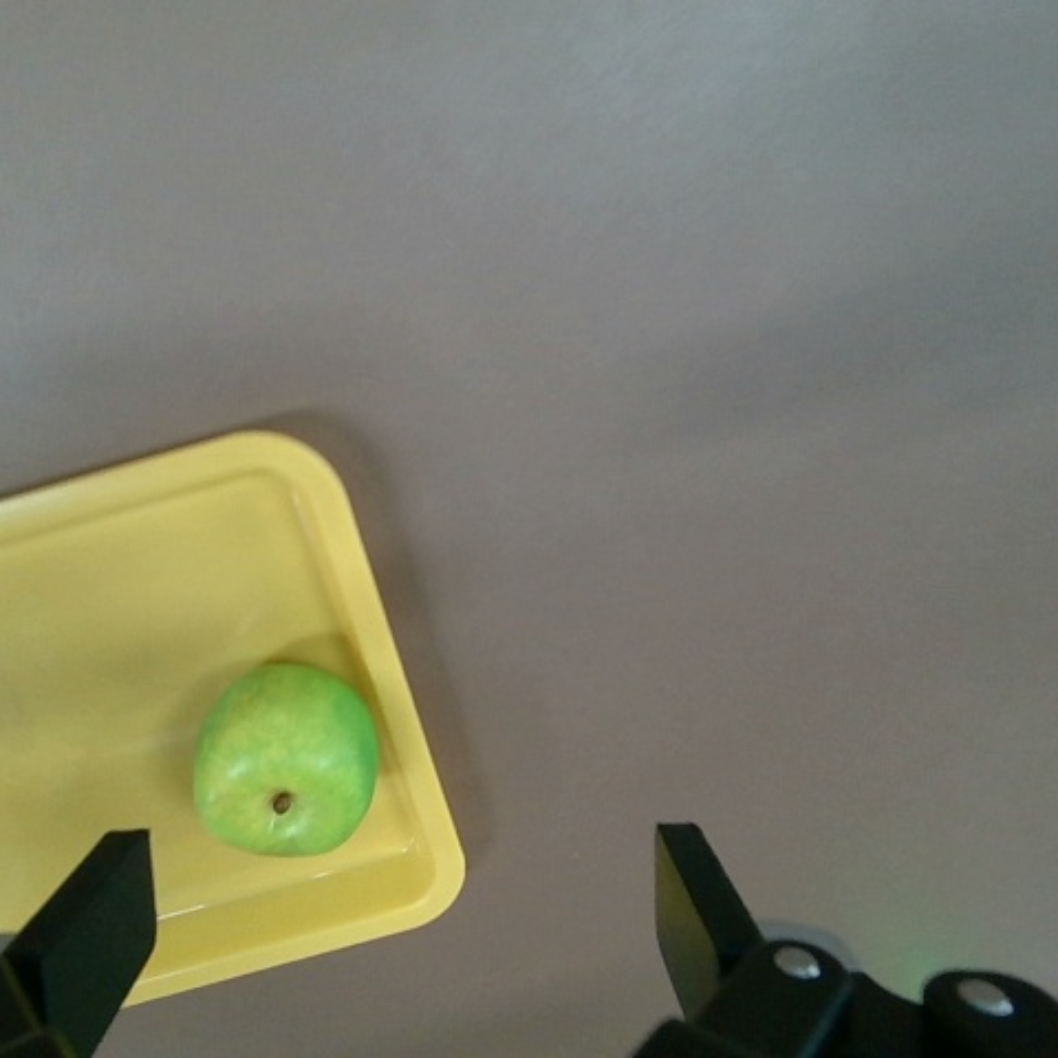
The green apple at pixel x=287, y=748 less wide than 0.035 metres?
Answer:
no
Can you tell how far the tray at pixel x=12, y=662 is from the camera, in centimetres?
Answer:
38.6 centimetres
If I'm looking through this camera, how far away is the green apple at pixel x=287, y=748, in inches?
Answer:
13.5 inches
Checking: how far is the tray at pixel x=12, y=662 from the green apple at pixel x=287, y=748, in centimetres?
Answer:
14.5 centimetres
